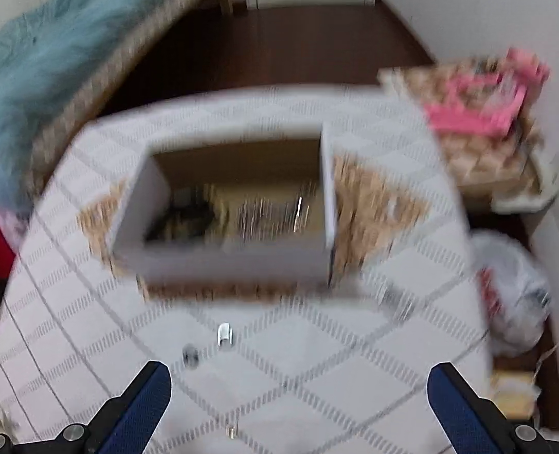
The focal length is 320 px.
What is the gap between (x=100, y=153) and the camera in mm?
427

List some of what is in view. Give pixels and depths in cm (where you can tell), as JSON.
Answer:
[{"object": "plastic bag", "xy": [515, 286], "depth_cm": 49.4}, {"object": "silver ring", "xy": [225, 336]}]

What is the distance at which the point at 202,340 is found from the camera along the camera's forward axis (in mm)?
254

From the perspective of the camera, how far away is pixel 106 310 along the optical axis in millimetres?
280

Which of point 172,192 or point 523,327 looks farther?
point 523,327

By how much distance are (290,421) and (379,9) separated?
245.8 centimetres

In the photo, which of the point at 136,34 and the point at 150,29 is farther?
the point at 150,29

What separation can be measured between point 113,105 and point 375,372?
164.8 centimetres

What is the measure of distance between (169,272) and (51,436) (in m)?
0.226

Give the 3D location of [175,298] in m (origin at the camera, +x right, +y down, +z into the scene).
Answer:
(-0.098, 0.064, 0.278)

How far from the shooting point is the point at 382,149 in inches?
13.84

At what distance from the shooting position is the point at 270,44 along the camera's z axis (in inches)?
59.57

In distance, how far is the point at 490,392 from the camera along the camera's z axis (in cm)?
19.6

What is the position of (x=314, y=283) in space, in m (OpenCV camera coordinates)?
(0.030, 0.048, 0.267)

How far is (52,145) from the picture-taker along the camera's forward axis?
538mm

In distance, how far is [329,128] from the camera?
38.0 centimetres

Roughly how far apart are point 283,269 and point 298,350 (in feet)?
0.220
